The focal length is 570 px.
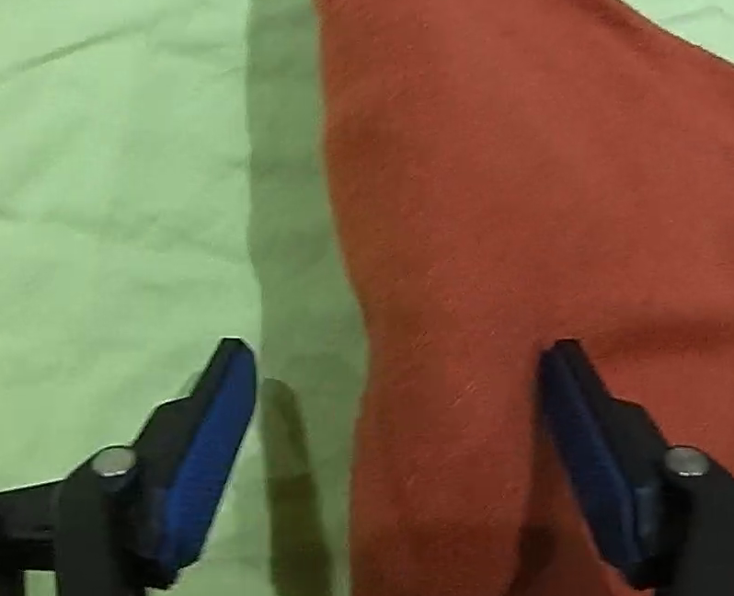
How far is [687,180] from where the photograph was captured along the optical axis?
16.3cm

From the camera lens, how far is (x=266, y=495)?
0.423 ft

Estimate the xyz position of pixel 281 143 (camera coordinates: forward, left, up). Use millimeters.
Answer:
(160, 25, 44)

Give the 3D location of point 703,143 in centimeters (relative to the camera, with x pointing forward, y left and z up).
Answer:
(17.3, -12.1, 5.2)

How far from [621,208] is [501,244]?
0.047m

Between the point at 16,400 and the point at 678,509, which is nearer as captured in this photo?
the point at 678,509

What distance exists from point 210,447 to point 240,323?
53 mm

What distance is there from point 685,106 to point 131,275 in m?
0.193

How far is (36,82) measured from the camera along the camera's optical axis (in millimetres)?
143

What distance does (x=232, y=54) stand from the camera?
0.164m

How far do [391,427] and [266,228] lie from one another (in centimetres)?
6.6

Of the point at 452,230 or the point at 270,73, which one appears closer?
the point at 452,230

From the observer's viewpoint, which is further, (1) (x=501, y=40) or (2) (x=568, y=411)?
(1) (x=501, y=40)

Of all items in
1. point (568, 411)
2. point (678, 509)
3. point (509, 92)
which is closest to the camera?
point (678, 509)

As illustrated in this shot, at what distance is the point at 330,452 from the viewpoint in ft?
0.447

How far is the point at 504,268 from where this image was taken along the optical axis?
12.4cm

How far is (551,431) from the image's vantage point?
0.111m

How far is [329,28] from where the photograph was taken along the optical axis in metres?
0.140

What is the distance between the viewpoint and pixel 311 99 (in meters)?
0.168

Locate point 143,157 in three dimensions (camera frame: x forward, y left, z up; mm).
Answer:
(146, 62, 37)

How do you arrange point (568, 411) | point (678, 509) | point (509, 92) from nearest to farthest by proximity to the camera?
point (678, 509) < point (568, 411) < point (509, 92)

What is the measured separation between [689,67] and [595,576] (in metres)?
0.189

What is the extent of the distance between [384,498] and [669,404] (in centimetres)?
8.3
